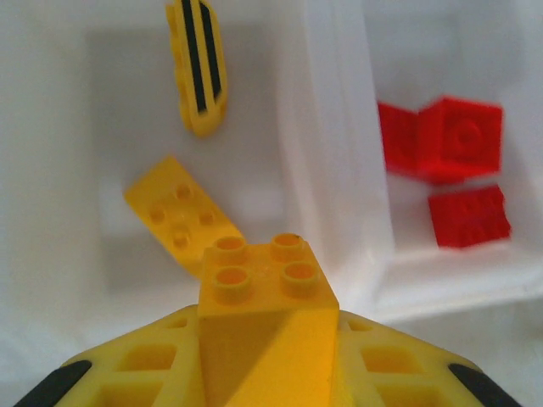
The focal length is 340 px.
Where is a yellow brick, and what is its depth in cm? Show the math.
Pixel: (168, 201)
Endpoints: (157, 238), (206, 194)
Size in the image = √((206 − 157)² + (238 − 194)²) = 66 px
Real size ≈ 3.1 cm
Depth = focal length × real size / size in the image = 340 × 3.1 / 66 = 16.0 cm
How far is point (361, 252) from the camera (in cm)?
11.2
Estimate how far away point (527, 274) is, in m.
0.16
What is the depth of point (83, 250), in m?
0.17
